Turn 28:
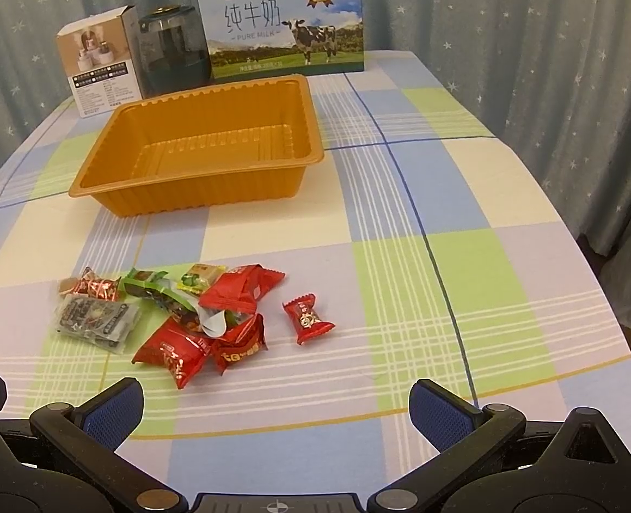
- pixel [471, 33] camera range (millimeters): 816
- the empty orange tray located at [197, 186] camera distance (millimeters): 401
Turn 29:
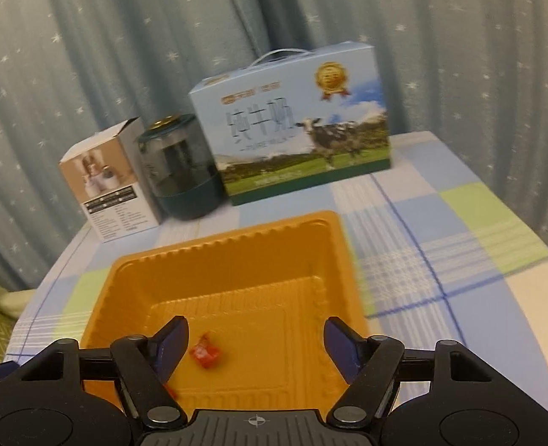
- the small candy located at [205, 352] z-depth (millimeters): 280
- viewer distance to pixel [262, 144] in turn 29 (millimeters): 471
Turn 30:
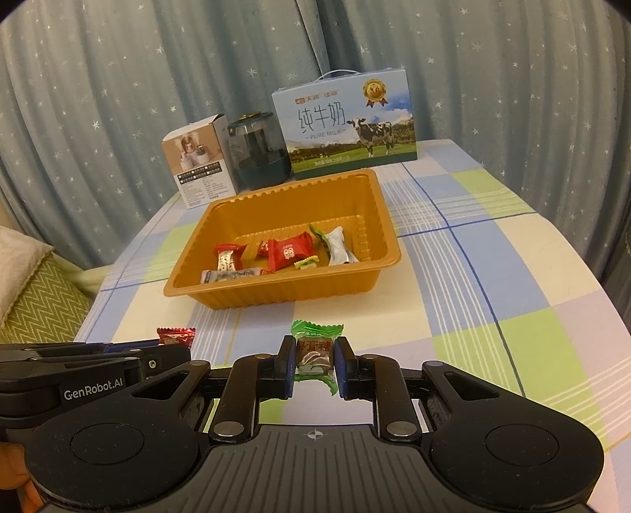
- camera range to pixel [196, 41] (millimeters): 562
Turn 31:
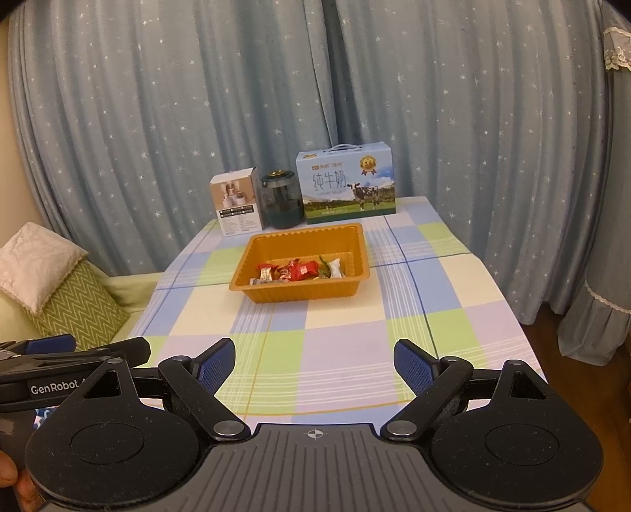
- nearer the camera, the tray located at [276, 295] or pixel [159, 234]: tray located at [276, 295]
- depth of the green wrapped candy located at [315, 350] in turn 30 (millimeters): 135
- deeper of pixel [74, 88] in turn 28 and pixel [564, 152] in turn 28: pixel [564, 152] in turn 28
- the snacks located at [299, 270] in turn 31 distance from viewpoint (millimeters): 643
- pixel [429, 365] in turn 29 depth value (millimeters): 79
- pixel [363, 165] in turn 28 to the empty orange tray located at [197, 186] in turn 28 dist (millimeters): 200
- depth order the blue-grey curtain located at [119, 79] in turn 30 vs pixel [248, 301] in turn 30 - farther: blue-grey curtain located at [119, 79] in turn 30
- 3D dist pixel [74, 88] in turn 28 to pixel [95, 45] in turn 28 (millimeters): 99
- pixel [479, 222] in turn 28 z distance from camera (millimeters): 400
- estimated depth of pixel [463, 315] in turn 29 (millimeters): 254
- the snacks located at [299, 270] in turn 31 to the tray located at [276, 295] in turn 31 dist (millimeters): 88
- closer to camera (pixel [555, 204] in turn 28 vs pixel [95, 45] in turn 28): pixel [95, 45] in turn 28
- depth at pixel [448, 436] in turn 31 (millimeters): 51
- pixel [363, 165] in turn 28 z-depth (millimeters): 481
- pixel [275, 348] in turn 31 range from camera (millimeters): 499
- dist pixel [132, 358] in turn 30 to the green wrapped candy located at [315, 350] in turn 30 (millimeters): 90
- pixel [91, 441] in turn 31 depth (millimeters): 41
